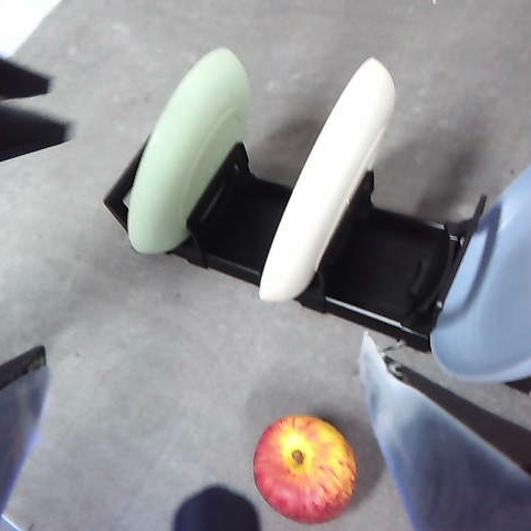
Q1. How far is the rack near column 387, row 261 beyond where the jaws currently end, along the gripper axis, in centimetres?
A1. 31.7

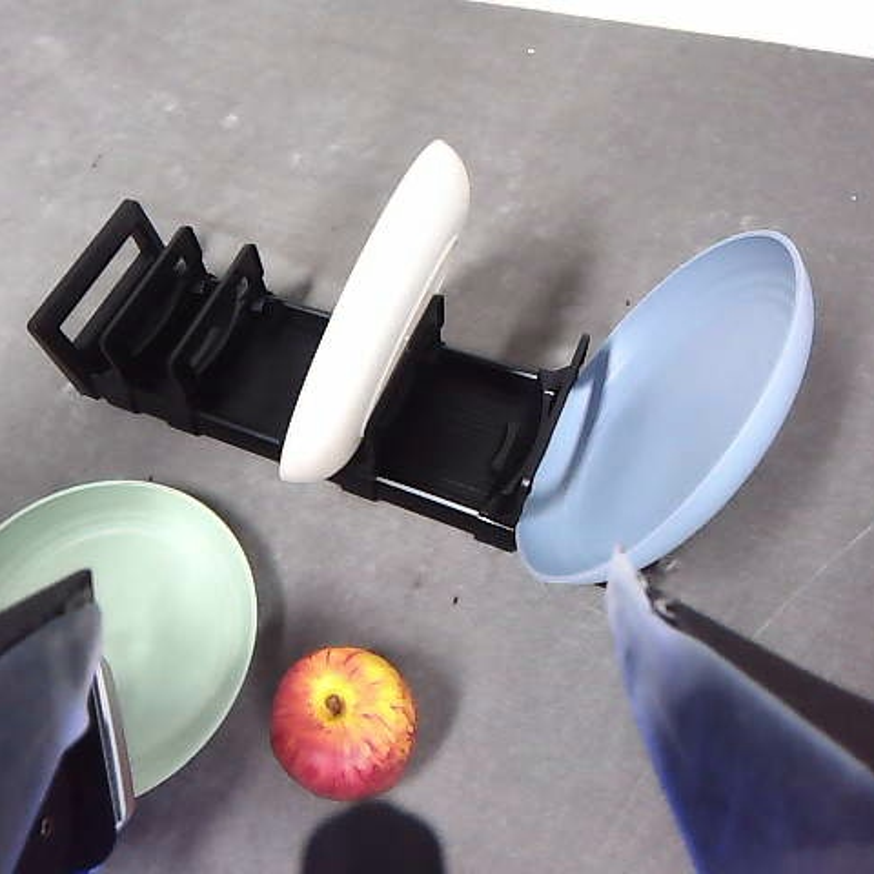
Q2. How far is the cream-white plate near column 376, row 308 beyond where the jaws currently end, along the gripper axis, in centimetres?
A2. 23.6

